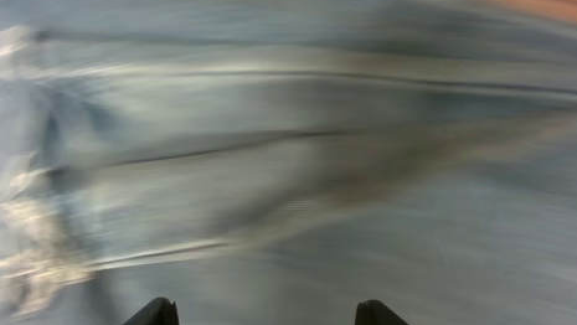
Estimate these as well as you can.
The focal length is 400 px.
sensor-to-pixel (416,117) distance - 15.1 cm
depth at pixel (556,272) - 14.8 cm
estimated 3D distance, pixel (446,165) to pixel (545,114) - 3.6 cm
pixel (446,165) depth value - 15.1 cm
